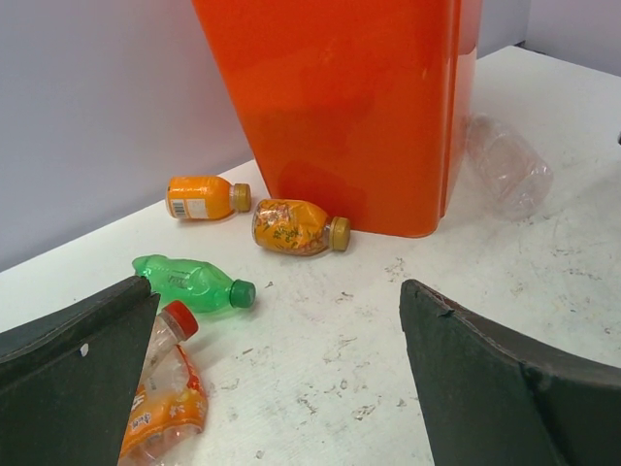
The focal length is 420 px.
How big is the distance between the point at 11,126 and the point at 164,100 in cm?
20.9

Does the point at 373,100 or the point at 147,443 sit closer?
the point at 147,443

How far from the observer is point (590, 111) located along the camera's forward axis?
64.1 cm

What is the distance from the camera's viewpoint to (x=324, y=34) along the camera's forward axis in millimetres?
372

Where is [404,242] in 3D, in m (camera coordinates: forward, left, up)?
(0.523, -0.115, -0.011)

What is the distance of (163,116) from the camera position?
0.63 metres

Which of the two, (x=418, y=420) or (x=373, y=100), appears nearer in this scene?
(x=418, y=420)

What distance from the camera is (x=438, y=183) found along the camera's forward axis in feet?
1.57

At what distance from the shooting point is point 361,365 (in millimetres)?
415

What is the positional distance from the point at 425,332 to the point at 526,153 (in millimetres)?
518

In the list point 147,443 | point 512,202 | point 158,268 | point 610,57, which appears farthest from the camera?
point 610,57

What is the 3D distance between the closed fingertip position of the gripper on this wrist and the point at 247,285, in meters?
0.33

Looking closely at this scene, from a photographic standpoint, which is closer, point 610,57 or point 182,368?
point 182,368

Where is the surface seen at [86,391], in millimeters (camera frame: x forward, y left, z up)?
(97, 54, -38)

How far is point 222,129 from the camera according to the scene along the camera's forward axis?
0.69 m

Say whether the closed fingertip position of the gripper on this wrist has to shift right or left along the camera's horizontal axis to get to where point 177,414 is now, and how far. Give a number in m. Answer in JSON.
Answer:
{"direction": "left", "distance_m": 0.107}

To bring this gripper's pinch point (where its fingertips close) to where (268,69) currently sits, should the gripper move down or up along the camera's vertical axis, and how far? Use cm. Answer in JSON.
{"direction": "up", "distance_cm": 18.4}

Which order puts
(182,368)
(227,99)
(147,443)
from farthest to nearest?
(227,99) > (182,368) > (147,443)

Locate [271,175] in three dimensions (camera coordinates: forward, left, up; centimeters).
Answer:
(54.3, 5.1, 7.4)

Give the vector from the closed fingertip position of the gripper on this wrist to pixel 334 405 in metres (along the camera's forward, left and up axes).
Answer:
(0.242, -0.035, -0.142)

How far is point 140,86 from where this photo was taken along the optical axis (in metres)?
0.60

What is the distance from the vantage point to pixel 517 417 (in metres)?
0.07

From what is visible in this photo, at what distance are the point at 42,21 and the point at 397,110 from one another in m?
0.45

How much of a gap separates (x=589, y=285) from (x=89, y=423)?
0.47 metres

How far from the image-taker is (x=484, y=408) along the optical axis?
8.6 cm

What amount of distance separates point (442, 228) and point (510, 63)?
0.45m

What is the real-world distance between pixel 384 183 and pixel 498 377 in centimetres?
40.8
